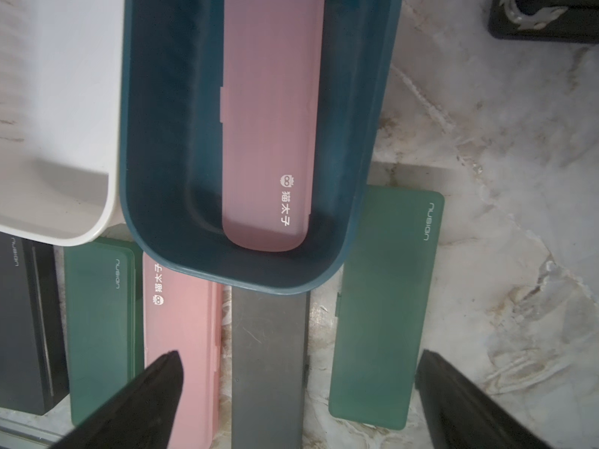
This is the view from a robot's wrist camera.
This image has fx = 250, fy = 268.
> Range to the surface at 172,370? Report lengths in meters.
0.091 meters
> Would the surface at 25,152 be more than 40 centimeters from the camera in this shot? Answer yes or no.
no
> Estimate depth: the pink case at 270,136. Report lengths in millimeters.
195 millimeters
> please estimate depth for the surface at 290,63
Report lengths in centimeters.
18.5 centimeters
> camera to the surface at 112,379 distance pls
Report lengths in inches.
10.1 inches
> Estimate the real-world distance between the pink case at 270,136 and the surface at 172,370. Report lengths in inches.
6.1 inches
